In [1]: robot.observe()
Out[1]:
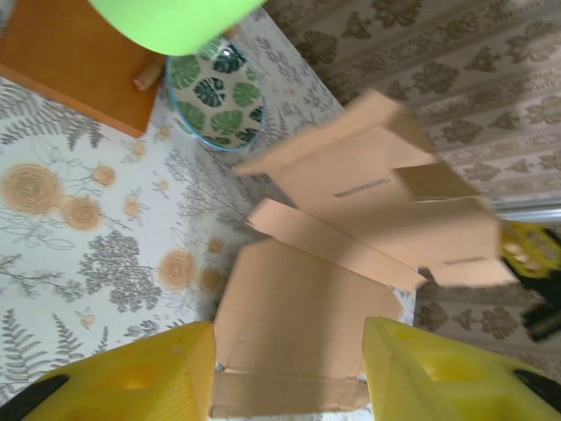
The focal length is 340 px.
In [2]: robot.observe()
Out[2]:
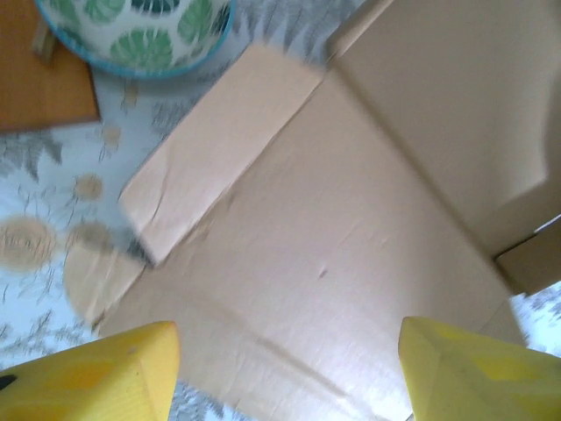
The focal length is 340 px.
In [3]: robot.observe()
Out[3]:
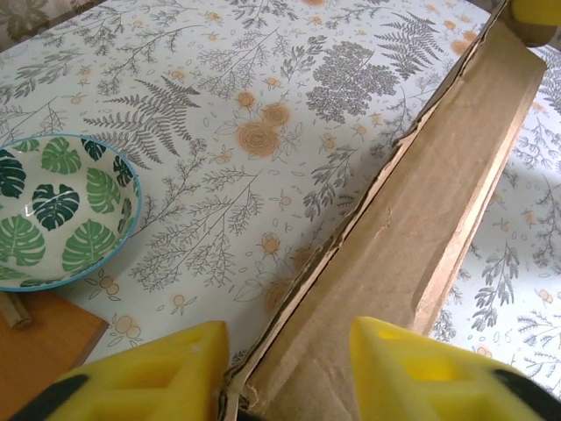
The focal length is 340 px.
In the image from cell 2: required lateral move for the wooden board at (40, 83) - Left.
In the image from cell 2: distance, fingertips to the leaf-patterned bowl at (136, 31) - 26.5 cm.
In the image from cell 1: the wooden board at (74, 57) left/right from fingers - 17.8 cm left.
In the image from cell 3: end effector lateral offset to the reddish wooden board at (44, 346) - 16.3 cm left.
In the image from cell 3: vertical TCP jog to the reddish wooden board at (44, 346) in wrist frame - 11.0 cm down.
